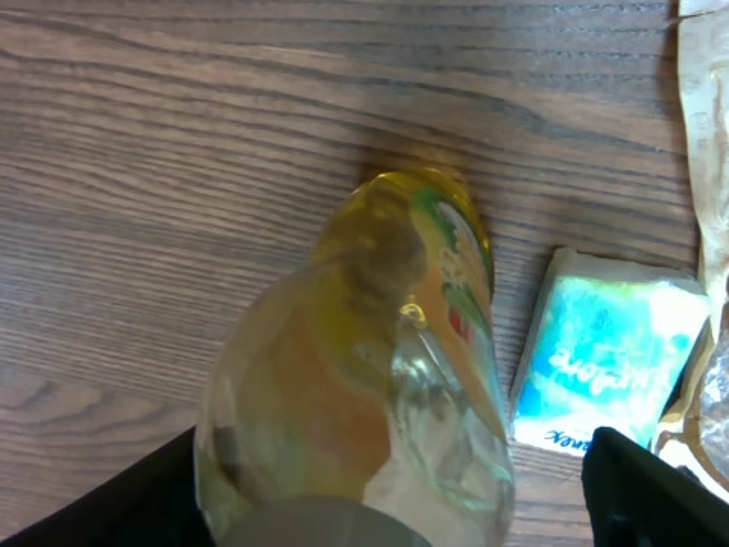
which direction does the small yellow bottle need to be dragged to reach the small teal pack, right or left? Answer: right
Quick one: is the small teal pack closer to the lens than the small yellow bottle, or farther? Answer: farther
Compared with 0.9 inches, is the small teal pack narrower? True or false? Answer: False.
On screen, is the small yellow bottle positioned down or up compared with the small teal pack? Answer: down
